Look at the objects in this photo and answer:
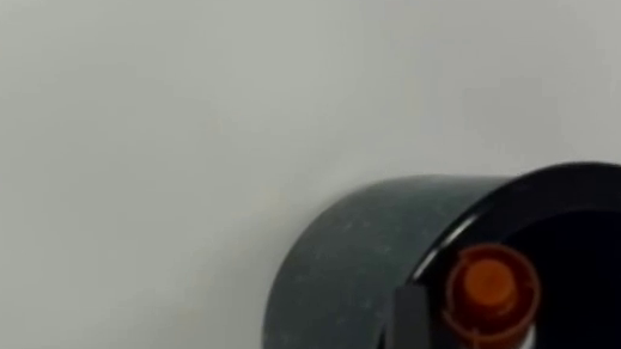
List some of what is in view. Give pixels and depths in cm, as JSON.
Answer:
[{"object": "marker", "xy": [495, 341], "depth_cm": 15.5}]

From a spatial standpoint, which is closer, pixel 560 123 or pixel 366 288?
pixel 366 288

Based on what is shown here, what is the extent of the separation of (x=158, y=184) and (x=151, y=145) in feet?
0.04

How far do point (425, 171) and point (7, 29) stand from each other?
0.12 m

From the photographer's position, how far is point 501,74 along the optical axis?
0.918 feet

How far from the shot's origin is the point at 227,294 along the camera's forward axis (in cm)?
25.3

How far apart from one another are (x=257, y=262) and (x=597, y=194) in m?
0.11

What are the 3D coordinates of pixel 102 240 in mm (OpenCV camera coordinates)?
(-56, 18, 241)

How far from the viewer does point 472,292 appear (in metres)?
0.15

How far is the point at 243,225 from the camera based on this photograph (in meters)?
0.25

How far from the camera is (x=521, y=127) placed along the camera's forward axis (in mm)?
283

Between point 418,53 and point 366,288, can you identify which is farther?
point 418,53

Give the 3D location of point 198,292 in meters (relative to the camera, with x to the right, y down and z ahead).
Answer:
(-0.032, 0.034, 0.250)

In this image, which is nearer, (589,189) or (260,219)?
(589,189)

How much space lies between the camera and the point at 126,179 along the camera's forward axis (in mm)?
243

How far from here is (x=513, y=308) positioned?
0.506ft

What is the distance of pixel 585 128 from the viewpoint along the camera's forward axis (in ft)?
0.95

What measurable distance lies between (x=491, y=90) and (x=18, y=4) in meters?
0.14
